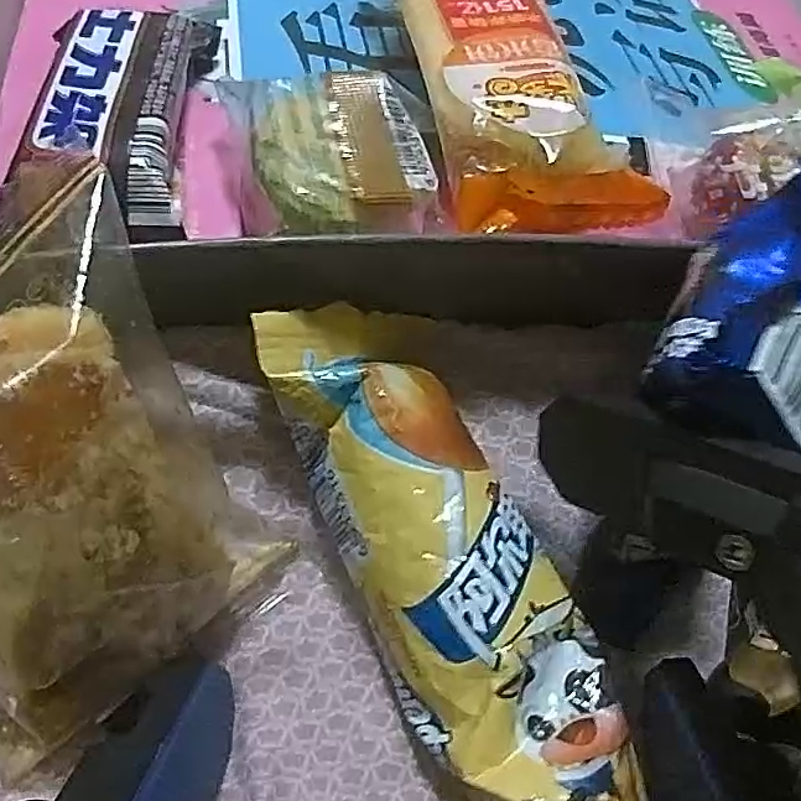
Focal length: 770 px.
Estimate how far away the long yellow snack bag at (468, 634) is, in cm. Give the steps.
True span ≈ 2.9 cm
Edges: (390, 676), (564, 585)
Apparent span = √((564 - 390)² + (676 - 585)²) = 196 px
Depth = focal length · true span / apparent span = 770 · 2.9 / 196 = 11.4 cm
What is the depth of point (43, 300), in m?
0.093
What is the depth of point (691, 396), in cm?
10.0
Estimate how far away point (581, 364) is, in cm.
14.9
